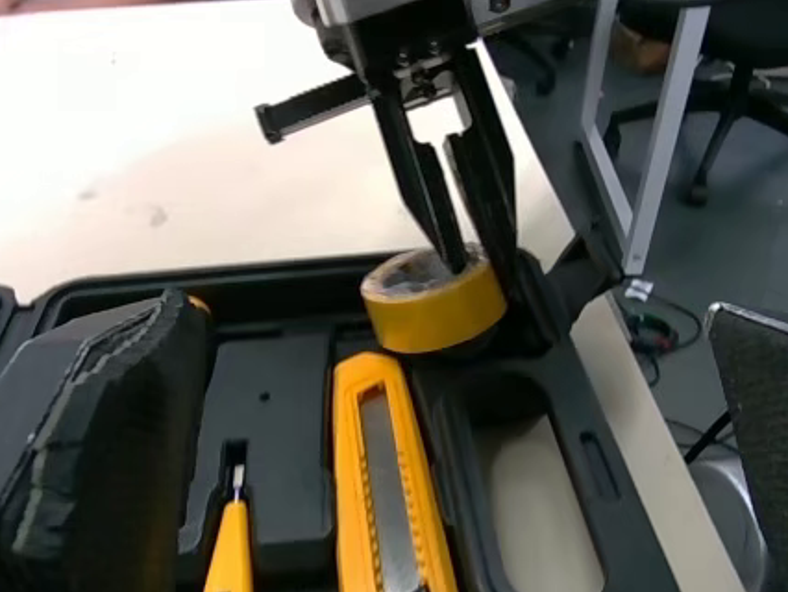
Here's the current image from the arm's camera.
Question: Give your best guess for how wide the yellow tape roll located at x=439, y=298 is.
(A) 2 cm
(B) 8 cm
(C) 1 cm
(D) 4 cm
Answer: (D) 4 cm

